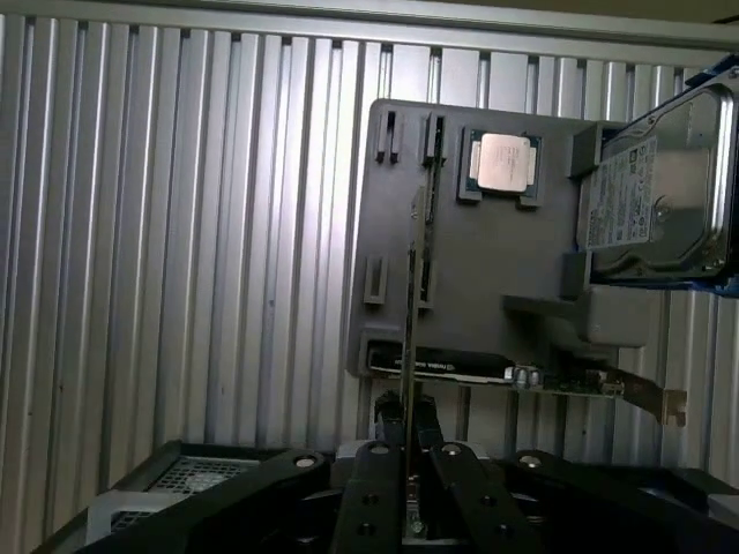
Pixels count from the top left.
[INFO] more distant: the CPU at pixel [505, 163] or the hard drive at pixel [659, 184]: The CPU
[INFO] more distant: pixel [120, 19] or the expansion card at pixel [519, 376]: Pixel [120, 19]
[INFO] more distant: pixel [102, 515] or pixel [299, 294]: Pixel [299, 294]
